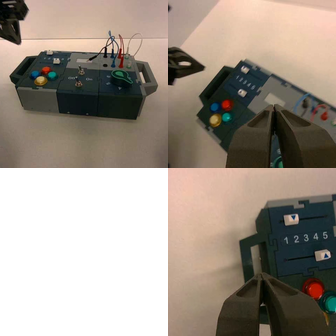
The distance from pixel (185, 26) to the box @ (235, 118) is 21.5 inches.
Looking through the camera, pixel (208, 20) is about 28.8 inches away.
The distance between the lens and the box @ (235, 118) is 14.4 inches.
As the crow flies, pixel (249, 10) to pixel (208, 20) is 8.4 inches.
